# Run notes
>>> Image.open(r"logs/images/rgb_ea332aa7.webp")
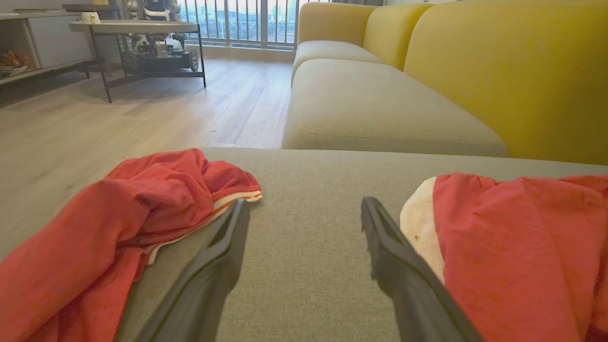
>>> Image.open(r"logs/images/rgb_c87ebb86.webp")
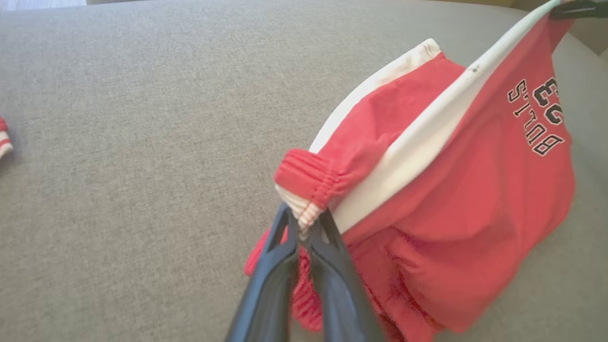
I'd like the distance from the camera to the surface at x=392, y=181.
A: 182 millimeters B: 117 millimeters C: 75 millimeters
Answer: B
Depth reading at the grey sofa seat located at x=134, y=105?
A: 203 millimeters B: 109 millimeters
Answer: A
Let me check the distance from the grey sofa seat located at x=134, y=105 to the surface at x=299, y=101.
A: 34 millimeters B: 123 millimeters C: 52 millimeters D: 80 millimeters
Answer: B
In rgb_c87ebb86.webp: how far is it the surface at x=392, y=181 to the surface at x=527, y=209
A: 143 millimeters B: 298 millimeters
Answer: A
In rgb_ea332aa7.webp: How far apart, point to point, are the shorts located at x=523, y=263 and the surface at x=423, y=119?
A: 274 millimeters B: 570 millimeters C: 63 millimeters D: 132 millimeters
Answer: B
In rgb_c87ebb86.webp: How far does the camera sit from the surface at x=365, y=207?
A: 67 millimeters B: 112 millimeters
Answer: B
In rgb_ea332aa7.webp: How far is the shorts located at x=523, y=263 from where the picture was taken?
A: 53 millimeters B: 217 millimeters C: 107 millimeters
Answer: B
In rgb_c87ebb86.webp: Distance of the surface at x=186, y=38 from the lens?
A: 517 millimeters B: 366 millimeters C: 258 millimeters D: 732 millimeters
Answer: C
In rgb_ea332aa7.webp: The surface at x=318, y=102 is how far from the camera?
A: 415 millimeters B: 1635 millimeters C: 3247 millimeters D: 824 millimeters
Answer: D
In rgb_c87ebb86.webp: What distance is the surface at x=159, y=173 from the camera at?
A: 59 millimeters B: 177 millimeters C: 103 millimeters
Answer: B
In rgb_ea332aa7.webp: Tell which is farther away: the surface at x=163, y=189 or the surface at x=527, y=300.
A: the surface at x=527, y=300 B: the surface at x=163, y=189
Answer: B
